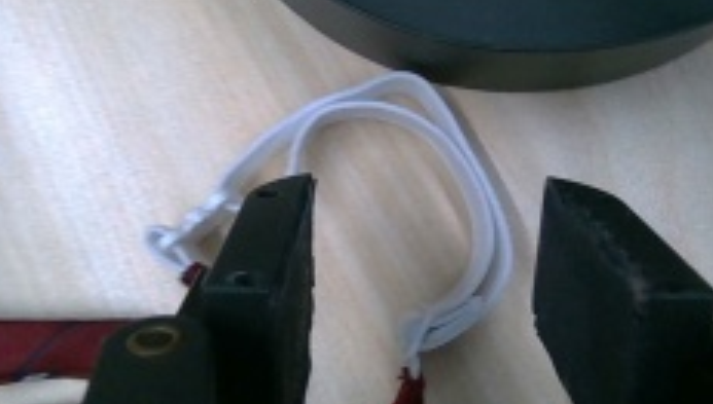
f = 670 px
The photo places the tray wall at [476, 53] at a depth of 12.2 centimeters.
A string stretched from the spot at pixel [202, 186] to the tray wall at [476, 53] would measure 6.6 centimeters.
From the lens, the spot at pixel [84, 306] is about 14.7 centimeters away.
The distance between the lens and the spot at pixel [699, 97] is 14.7 centimeters.
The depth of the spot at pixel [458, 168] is 14.1 centimeters.
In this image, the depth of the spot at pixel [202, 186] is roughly 14.7 centimeters.
